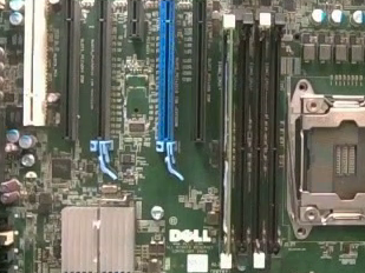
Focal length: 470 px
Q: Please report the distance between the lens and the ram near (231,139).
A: It's about 295 mm away.
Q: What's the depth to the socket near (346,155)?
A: Its depth is about 298 mm.
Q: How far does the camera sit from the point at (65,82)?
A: It's about 300 mm away.
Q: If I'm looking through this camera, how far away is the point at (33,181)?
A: Looks like 310 mm.
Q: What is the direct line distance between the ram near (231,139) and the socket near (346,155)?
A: They're about 78 mm apart.
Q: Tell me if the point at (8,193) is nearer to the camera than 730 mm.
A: yes
